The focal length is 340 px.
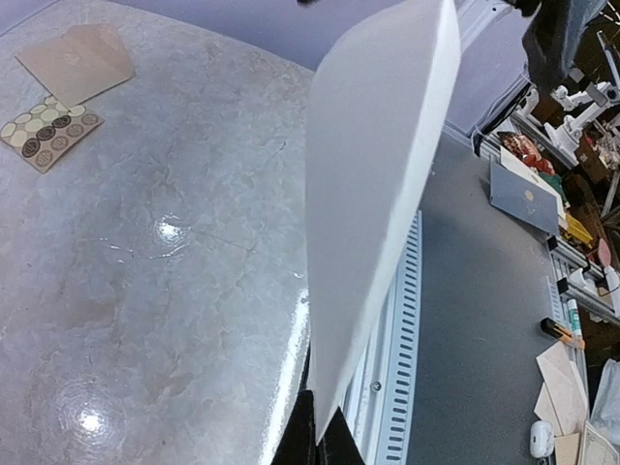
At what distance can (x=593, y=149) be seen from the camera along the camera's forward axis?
219.8cm

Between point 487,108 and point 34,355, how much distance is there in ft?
2.905

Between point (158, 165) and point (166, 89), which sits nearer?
point (158, 165)

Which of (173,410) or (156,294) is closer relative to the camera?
(173,410)

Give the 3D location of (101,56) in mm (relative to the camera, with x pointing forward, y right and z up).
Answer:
(435, -342, 288)

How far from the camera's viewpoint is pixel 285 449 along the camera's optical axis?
6.3cm

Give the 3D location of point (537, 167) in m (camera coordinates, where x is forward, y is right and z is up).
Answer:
(0.768, 0.604, 0.177)

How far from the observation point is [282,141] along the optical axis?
48.0 centimetres

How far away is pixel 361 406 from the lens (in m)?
0.320

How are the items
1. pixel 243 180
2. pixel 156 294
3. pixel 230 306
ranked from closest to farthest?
pixel 156 294, pixel 230 306, pixel 243 180

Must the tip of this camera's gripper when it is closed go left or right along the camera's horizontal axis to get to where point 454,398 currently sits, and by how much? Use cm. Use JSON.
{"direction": "right", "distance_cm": 17.6}

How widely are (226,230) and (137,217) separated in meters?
0.100

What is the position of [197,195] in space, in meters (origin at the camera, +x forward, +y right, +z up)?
(0.379, -0.131, 0.044)

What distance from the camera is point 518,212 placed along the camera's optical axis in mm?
630

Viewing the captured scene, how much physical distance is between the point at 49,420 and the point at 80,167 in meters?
0.276

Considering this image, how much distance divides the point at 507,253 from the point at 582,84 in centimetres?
44.2

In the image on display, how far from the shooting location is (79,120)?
14.11 inches

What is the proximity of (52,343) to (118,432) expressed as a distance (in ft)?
0.325

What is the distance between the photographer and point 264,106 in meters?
0.508

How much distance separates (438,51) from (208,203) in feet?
1.143

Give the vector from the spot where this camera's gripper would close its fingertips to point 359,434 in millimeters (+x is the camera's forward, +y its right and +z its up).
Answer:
(208, 48, -152)

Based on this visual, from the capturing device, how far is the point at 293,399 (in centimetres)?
30.1

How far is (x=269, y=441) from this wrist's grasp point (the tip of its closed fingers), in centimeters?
22.9

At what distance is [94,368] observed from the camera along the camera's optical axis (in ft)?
0.801

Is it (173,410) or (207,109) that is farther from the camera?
(207,109)

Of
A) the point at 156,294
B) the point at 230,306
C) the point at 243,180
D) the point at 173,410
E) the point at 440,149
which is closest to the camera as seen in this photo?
the point at 173,410

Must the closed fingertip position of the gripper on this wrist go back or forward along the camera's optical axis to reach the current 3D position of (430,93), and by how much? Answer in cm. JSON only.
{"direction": "back", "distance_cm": 3.3}
